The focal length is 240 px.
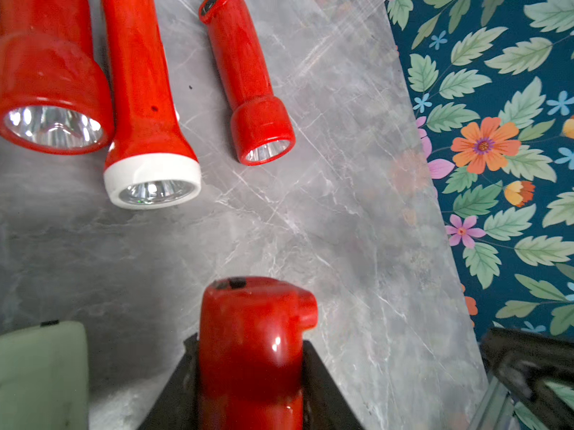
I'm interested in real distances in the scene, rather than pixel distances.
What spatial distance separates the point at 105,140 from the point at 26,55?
39 mm

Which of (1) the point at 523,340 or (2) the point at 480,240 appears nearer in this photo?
(1) the point at 523,340

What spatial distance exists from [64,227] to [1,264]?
2.7 cm

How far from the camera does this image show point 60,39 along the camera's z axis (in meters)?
0.091

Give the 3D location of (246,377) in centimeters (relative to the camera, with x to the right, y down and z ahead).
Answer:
(-1.2, 4.2, 6.6)

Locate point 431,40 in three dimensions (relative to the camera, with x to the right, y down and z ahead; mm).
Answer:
(272, -313, 505)

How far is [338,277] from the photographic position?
0.243 meters

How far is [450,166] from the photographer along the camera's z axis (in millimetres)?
506

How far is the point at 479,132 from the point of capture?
0.473 m

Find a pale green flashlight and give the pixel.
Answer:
[22,372]

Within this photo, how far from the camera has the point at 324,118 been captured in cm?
28.5

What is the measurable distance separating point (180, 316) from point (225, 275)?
37mm

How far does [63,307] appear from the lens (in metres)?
0.103

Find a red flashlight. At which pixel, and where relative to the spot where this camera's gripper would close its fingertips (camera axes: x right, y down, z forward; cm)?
(250, 353), offset (0.2, -1.4, -2.8)

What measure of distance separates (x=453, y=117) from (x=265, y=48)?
1.358 ft

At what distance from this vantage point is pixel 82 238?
0.113 metres

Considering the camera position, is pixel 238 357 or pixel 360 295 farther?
pixel 360 295

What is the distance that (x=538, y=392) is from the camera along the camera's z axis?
111mm

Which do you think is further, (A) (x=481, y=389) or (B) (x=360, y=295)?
(A) (x=481, y=389)
